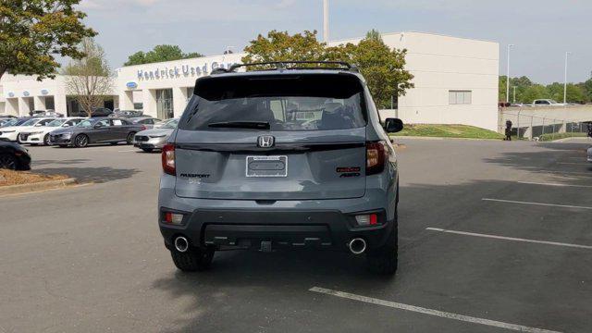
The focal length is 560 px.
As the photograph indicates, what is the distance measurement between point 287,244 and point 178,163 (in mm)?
1159

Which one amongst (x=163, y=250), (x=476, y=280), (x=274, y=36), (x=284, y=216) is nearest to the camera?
(x=284, y=216)

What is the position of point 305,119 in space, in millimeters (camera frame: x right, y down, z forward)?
(80, -387, 4664)

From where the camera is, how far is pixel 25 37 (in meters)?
12.4

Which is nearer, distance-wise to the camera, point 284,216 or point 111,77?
point 284,216

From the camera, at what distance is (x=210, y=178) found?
4.69 metres

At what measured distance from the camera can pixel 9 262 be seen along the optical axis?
6.23 meters

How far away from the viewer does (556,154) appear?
71.7ft

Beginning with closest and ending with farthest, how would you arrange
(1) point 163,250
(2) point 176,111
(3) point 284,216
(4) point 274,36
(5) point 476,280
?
1. (3) point 284,216
2. (5) point 476,280
3. (1) point 163,250
4. (4) point 274,36
5. (2) point 176,111

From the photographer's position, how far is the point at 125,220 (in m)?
8.58

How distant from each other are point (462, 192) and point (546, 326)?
7140 millimetres

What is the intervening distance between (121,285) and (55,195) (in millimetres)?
7205

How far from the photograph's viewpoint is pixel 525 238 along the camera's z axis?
720 centimetres

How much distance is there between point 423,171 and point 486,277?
998 cm

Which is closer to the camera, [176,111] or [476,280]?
[476,280]

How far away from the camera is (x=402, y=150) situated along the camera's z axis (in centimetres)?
2473

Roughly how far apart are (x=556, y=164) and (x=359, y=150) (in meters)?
14.9

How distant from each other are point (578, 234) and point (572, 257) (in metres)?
1.34

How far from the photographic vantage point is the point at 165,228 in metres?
4.88

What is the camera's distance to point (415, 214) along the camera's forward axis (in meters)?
8.86

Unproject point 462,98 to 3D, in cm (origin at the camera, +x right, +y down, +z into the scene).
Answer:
(1498, -610, 5056)

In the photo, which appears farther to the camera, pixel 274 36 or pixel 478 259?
pixel 274 36

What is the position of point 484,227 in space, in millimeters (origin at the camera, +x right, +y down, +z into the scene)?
(2636, 849, 7895)
